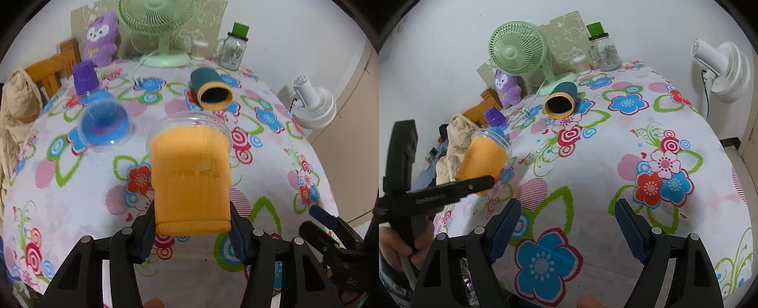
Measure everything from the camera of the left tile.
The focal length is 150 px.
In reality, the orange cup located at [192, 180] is 5.4 centimetres wide.
